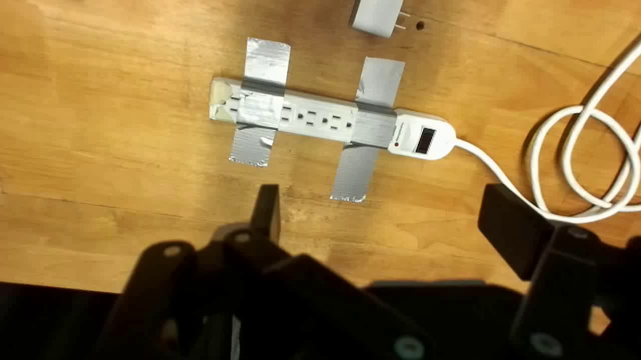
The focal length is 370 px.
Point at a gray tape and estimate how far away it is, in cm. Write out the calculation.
Position in the image: (359, 155)
Edges: (337, 169), (370, 178)
Apparent span = √((370 − 337)² + (178 − 169)²) = 34 px
Real span ≈ 4.6 cm
Depth = focal length × real span / apparent span = 370 × 4.6 / 34 = 50.1 cm
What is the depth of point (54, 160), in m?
0.447
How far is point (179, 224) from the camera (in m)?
0.502
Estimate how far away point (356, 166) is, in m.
0.484
